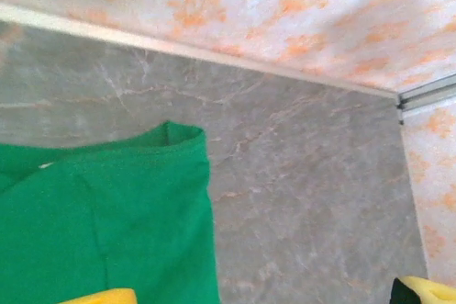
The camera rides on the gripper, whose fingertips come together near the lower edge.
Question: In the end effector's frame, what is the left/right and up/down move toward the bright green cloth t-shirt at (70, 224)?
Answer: Move 13cm to the left and 7cm down.

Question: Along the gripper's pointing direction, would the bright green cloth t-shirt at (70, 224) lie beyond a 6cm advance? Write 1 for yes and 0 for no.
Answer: 1

